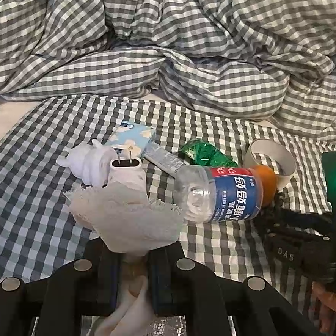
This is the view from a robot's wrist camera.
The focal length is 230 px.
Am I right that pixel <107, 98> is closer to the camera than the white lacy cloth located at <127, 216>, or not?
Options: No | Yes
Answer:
No
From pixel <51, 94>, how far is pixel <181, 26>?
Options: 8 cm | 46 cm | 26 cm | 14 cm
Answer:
26 cm
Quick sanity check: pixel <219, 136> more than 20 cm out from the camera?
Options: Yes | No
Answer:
Yes
